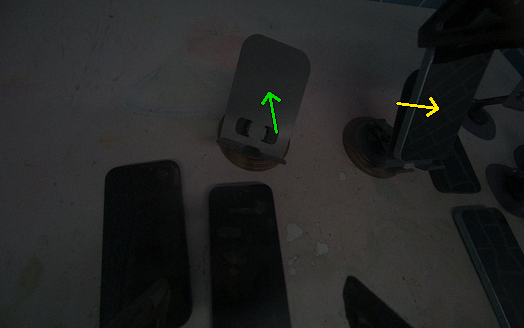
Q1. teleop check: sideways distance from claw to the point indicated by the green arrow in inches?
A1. 0.6 right

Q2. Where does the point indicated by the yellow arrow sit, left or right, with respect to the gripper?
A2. right

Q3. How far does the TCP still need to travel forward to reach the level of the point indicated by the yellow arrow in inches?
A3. 4.5

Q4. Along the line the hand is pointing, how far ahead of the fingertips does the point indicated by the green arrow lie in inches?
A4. 5.1

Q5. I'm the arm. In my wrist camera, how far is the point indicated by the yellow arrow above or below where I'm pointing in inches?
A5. 2.6 up

